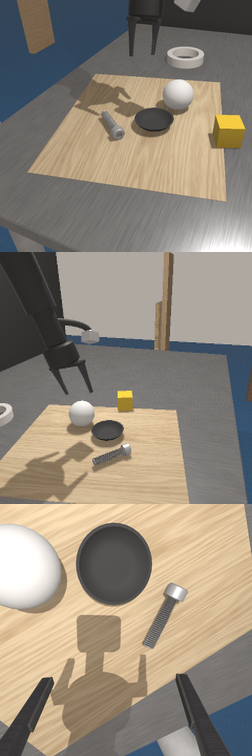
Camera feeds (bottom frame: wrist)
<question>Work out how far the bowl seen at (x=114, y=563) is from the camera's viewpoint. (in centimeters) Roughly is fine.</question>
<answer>Estimated at 21 cm.</answer>
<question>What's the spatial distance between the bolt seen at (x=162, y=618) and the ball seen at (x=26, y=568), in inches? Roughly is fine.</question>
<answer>Around 6 in, point to point.</answer>
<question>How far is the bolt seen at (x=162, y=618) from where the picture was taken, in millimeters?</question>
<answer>Somewhere near 242 mm.</answer>
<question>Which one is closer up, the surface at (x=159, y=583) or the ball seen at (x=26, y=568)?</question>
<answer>Closer: the ball seen at (x=26, y=568)</answer>
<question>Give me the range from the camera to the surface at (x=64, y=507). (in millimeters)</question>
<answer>I'd say 185 mm.</answer>
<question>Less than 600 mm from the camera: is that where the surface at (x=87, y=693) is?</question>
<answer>Yes</answer>
